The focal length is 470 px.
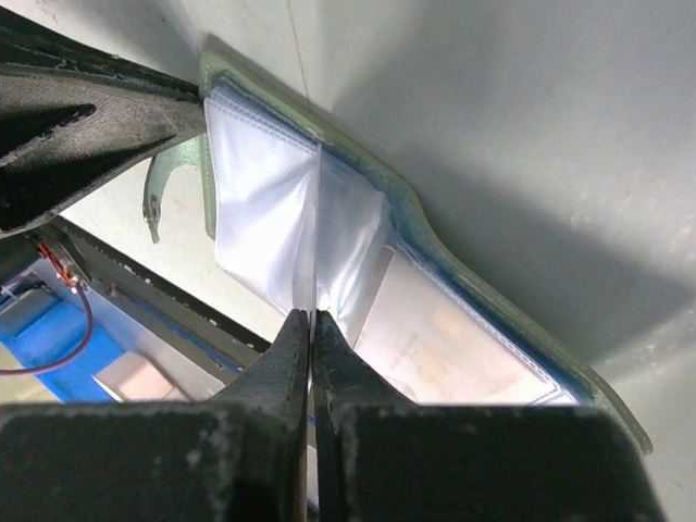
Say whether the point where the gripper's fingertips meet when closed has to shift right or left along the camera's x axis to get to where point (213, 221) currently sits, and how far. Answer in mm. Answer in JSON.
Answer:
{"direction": "left", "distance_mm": 48}

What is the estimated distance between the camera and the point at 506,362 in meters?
0.145

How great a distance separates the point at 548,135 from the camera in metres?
0.097

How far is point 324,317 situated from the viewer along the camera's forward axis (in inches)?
5.25

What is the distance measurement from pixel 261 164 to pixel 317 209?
2.4 cm

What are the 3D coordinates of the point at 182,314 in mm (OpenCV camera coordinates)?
(-132, 43, 362)

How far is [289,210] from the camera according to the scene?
0.158m

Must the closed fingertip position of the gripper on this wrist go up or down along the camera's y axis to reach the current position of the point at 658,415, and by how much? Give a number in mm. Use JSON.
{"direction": "down", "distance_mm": 24}

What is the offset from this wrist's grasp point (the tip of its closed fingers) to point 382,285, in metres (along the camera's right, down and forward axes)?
(0.023, -0.010, 0.007)

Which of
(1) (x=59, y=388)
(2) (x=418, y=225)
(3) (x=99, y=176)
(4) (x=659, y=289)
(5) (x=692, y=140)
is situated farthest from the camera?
(1) (x=59, y=388)

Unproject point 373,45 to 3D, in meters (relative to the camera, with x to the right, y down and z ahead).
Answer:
(0.006, -0.049, 0.106)

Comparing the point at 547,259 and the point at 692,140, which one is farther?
the point at 547,259

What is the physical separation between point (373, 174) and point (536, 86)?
4.9 centimetres

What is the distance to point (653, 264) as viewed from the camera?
103mm

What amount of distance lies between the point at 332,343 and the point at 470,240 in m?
0.048

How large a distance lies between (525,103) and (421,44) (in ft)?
0.082

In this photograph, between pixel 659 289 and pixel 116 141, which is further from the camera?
pixel 116 141

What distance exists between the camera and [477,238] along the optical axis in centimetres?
12.7

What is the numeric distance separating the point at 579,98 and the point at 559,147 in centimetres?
1.1

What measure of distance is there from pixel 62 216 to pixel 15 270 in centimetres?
12.2

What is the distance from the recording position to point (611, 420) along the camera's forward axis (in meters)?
0.036

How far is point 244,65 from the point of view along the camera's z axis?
13.4 centimetres

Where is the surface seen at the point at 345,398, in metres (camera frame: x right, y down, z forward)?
(-0.001, 0.023, 0.080)

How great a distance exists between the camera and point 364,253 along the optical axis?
0.485ft

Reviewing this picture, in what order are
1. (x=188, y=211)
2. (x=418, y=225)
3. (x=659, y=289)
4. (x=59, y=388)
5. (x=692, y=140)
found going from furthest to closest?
(x=59, y=388) → (x=188, y=211) → (x=418, y=225) → (x=659, y=289) → (x=692, y=140)

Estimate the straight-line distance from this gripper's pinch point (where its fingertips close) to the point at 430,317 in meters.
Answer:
0.038

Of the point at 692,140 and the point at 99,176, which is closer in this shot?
the point at 692,140
